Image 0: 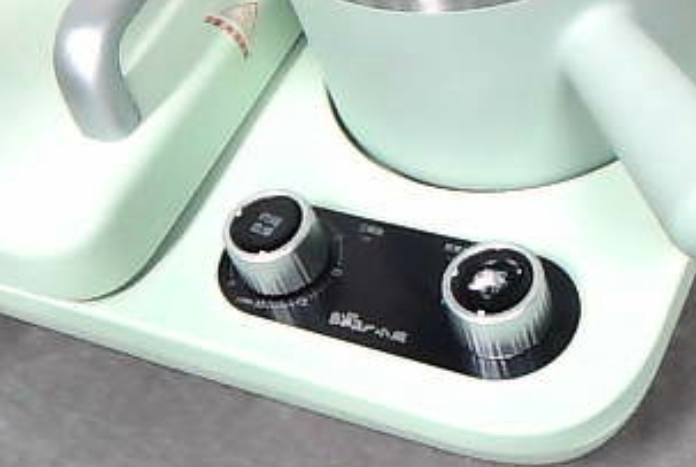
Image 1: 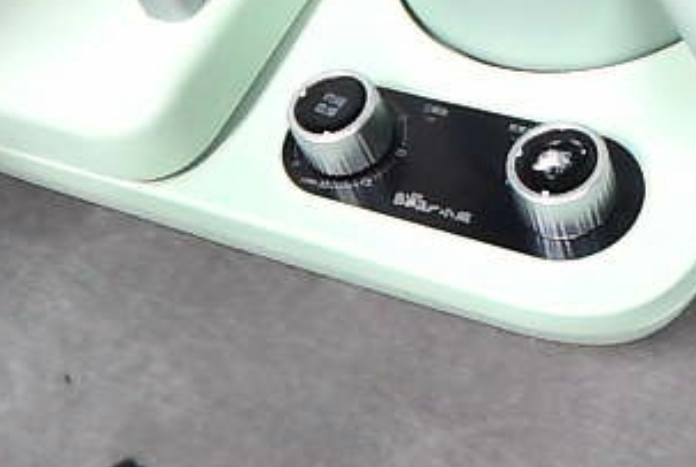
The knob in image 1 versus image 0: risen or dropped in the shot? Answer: Risen.
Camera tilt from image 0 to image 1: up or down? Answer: Down.
